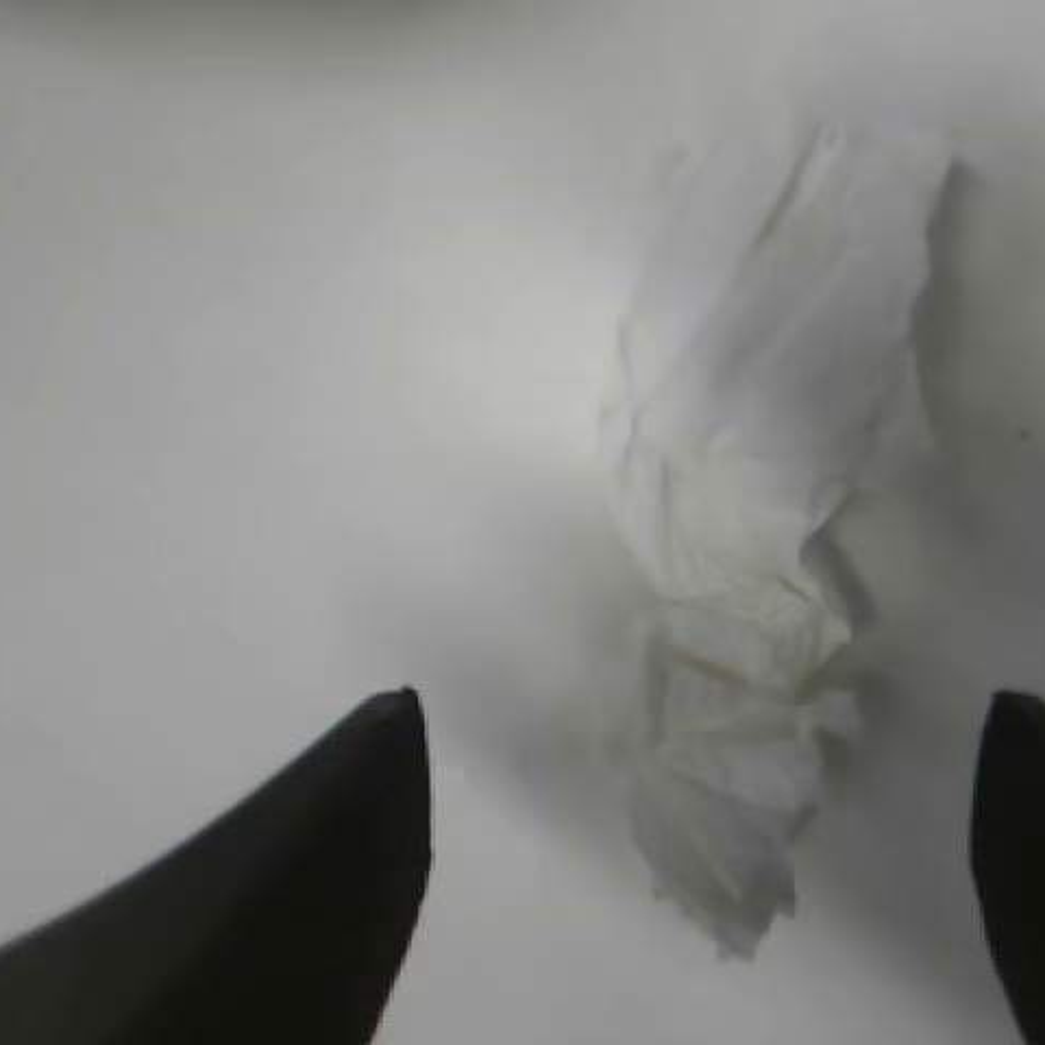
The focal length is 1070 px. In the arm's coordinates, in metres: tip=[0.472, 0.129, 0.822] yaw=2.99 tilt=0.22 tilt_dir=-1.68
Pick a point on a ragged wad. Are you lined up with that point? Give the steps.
Ragged wad: at (760, 547)
Spot straight below the gripper: (691, 627)
Offset right in the image ≈ 0.011 m
Offset up in the image ≈ 0.014 m
Image right, in the arm's axes = (cos(yaw), sin(yaw)) = (cos(2.99), sin(2.99)) = (-0.989, 0.151)
Image up, in the arm's axes = (-sin(yaw), cos(yaw)) = (-0.151, -0.989)
Move = offset right × image right + offset up × image up = 0.011 × (-0.989, 0.151) + 0.014 × (-0.151, -0.989) = (-0.013, -0.012) m
Goal = tip + move = (0.472, 0.129) + (-0.013, -0.012) = (0.459, 0.117) m
Distance to move = √((-0.013)² + (-0.012)²) = 0.018 m
Lined up (within 0.02 m)? 0.018 < 0.02, so yes
